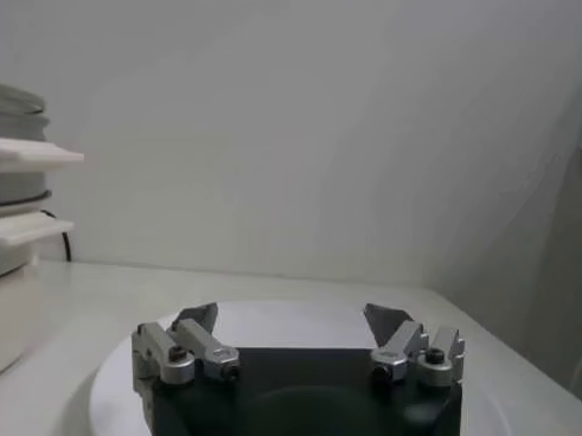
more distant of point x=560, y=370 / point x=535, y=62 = point x=560, y=370
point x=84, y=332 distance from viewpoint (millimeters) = 410
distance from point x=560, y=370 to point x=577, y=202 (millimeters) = 320
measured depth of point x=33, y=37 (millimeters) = 594
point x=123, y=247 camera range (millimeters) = 645
